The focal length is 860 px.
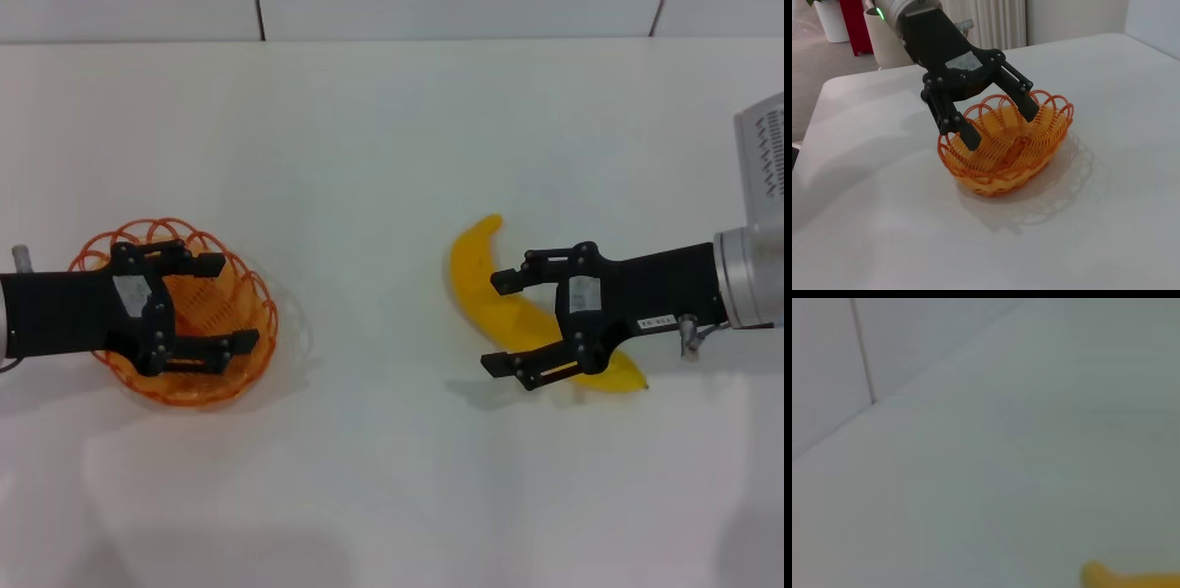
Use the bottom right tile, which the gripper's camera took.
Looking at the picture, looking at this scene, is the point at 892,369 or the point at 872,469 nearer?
the point at 872,469

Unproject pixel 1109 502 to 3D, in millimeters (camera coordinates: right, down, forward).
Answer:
(71, 34, 492)

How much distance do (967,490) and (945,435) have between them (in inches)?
3.34

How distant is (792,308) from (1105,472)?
217mm

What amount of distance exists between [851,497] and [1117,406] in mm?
198

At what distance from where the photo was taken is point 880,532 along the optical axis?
19.40 inches

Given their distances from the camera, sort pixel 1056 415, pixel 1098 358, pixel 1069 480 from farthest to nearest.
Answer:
pixel 1098 358, pixel 1056 415, pixel 1069 480

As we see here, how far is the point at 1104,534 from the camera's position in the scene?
46.1 cm

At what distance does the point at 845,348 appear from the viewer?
60.7 cm

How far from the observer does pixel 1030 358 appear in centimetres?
71.7

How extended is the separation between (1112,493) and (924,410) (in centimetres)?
19.1

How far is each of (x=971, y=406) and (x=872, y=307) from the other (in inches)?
3.84

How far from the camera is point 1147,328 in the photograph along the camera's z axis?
749 millimetres

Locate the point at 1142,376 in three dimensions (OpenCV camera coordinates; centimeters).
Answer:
(11.8, -5.0, 65.2)

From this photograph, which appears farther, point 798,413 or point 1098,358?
point 1098,358

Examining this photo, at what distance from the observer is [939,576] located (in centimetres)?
44.6

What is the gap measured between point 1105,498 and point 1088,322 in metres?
0.317

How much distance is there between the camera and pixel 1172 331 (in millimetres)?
735

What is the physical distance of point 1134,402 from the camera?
0.613 m

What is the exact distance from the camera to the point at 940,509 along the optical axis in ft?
1.666

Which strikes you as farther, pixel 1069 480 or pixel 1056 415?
pixel 1056 415

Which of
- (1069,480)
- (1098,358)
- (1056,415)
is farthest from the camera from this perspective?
(1098,358)

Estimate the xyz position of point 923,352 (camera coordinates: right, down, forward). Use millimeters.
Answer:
(-48, -70, 694)
